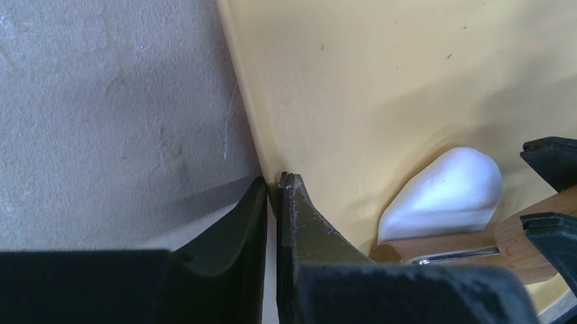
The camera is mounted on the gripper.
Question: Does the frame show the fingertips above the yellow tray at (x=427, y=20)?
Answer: No.

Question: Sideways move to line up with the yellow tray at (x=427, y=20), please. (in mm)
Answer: I'd say 62mm right.

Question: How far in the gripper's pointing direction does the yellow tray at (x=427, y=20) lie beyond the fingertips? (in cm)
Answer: 5.6cm in the pointing direction.

